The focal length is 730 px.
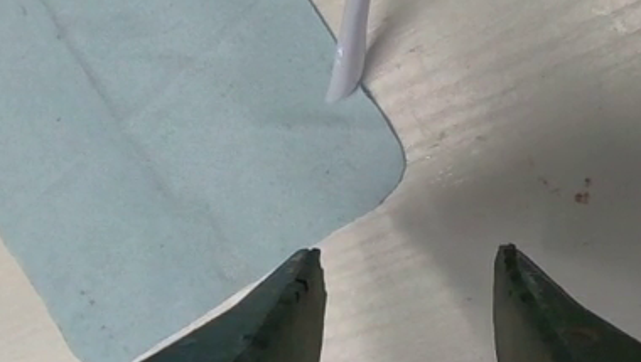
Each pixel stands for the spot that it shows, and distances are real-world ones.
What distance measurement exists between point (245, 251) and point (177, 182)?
0.085ft

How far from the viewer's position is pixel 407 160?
6.45 inches

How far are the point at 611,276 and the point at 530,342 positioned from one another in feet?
0.192

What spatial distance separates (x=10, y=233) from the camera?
0.783 ft

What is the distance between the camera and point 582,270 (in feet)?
0.490

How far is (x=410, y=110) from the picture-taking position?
16.0 centimetres

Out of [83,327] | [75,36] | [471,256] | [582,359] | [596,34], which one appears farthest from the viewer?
[83,327]

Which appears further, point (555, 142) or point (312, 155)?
point (312, 155)

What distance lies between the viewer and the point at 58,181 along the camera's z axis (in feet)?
0.726

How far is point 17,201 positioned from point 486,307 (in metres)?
0.148

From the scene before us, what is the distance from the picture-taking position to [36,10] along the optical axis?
0.209m

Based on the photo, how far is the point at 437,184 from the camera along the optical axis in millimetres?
161

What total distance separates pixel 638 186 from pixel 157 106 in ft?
0.397

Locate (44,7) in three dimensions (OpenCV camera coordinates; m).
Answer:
(-0.073, -0.047, 0.207)

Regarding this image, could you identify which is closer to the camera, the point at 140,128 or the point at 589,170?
the point at 589,170

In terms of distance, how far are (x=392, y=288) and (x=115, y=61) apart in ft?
0.309

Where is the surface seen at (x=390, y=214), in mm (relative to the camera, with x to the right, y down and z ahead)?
(17, 8, 169)

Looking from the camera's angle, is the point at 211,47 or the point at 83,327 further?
the point at 83,327

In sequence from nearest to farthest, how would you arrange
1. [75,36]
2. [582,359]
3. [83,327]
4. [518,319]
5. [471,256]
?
[582,359], [518,319], [471,256], [75,36], [83,327]

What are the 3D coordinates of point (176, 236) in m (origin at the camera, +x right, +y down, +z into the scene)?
(-0.038, 0.015, 0.204)

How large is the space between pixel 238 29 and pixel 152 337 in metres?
0.096

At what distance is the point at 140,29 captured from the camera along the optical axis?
7.57 inches

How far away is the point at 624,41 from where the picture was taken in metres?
0.134
